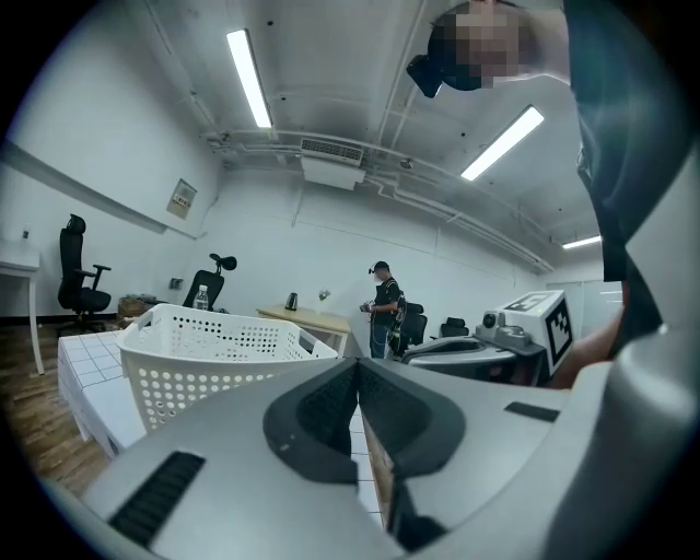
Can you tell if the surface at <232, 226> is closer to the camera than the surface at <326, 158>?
No.

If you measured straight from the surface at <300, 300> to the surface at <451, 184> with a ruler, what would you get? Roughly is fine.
11 feet.

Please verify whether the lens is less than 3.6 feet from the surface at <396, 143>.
No.

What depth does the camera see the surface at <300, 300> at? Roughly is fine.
8 feet.

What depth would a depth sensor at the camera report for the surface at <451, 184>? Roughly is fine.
8 feet.

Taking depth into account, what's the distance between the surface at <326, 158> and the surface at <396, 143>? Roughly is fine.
4 feet.

